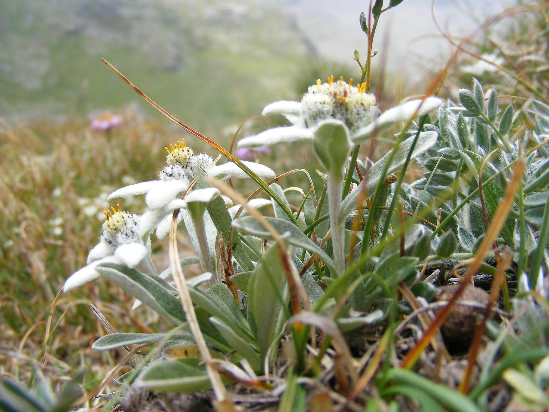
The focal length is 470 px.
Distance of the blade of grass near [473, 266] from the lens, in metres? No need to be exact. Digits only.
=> 0.09
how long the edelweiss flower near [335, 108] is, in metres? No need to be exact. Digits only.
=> 0.05
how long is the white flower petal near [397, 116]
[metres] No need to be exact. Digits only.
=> 0.02
